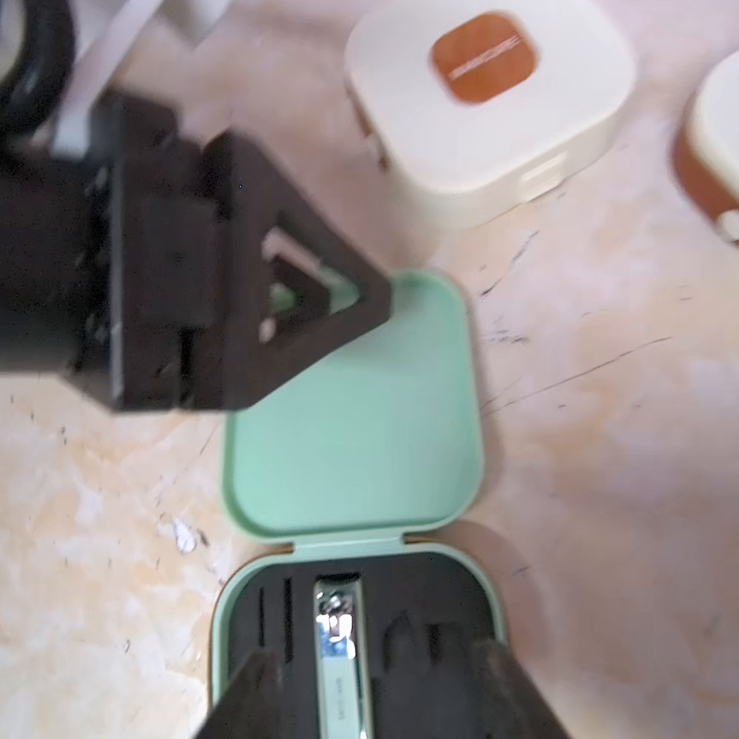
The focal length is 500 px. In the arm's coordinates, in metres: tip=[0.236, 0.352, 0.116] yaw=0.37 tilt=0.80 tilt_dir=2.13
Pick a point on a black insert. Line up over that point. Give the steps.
Black insert: pixel (425, 585)
Going straight down, the gripper lands at: (418, 641)
Gap right in the image ≈ 0.003 m
Gap up in the image ≈ 0.018 m
Image right, in the arm's axes = (cos(yaw), sin(yaw)) = (cos(0.37), sin(0.37)) = (0.932, 0.362)
Image up, in the arm's axes = (-sin(yaw), cos(yaw)) = (-0.362, 0.932)
Move = gap right · image right + gap up · image up = 0.003 · (0.932, 0.362) + 0.018 · (-0.362, 0.932) = (-0.004, 0.018) m
Target = tip + move = (0.236, 0.352) + (-0.004, 0.018) = (0.232, 0.370) m
Length of the move = √((-0.004)² + 0.018²) = 0.018 m
Lined up before moving (within 0.02 m)? 0.018 < 0.02, so yes
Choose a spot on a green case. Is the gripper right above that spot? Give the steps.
Green case: pixel (226, 624)
Going straight down, the gripper lands at: (418, 641)
Gap right in the image ≈ -0.076 m
Gap up in the image ≈ 0.004 m
Image right, in the arm's axes = (cos(yaw), sin(yaw)) = (cos(0.37), sin(0.37)) = (0.932, 0.362)
Image up, in the arm's axes = (-sin(yaw), cos(yaw)) = (-0.362, 0.932)
Move = gap right · image right + gap up · image up = -0.076 · (0.932, 0.362) + 0.004 · (-0.362, 0.932) = (-0.072, -0.024) m
Target = tip + move = (0.236, 0.352) + (-0.072, -0.024) = (0.164, 0.328) m
Length of the move = √((-0.072)² + (-0.024)²) = 0.076 m
Lined up (within 0.02 m)? 0.076 ≥ 0.02, so no
